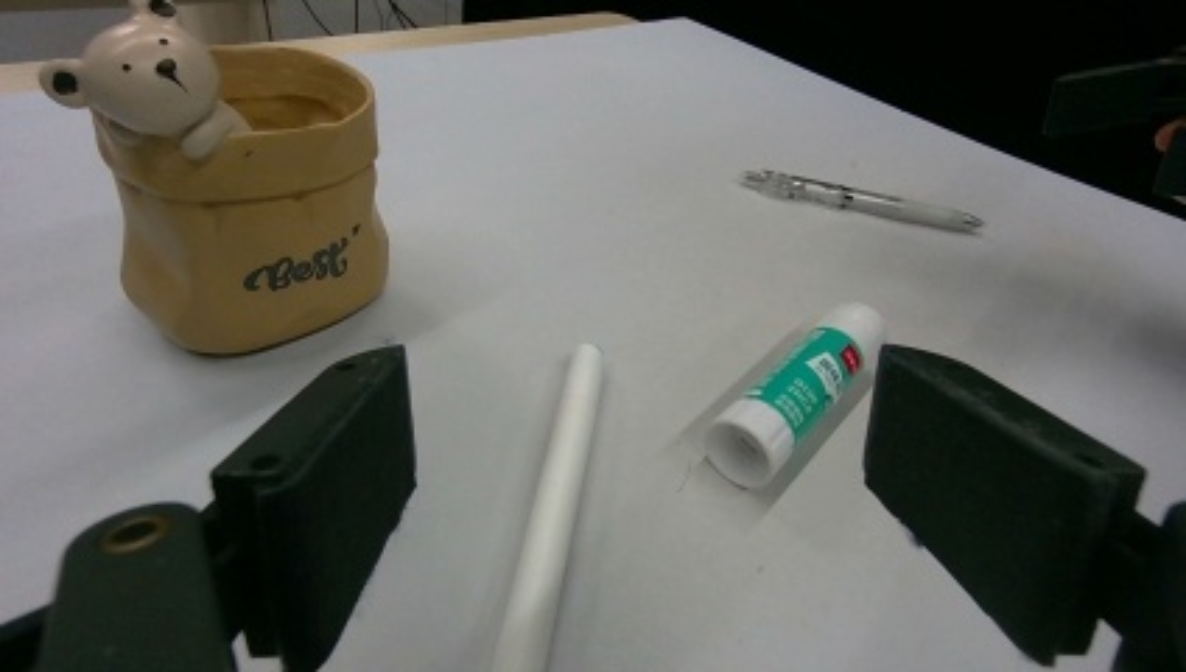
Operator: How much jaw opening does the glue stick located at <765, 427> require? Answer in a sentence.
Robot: It measures about 0.022 m.
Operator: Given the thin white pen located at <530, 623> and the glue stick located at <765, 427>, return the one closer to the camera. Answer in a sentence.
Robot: It looks like the thin white pen is nearer.
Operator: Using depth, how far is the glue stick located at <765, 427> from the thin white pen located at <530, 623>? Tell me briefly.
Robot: Close to 0.089 m.
